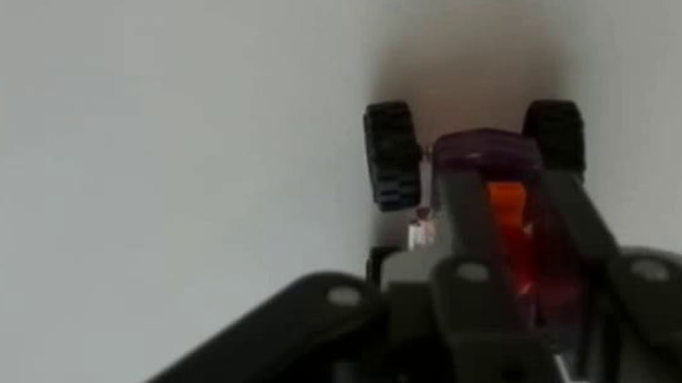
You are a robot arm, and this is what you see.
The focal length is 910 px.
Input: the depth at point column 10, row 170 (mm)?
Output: 247 mm
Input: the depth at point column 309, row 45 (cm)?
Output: 23.4 cm
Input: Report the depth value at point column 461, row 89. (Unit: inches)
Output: 9.3 in
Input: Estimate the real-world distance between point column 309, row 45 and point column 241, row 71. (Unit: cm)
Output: 1.9 cm
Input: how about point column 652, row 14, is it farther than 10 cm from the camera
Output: yes
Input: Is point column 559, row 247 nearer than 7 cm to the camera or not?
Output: no
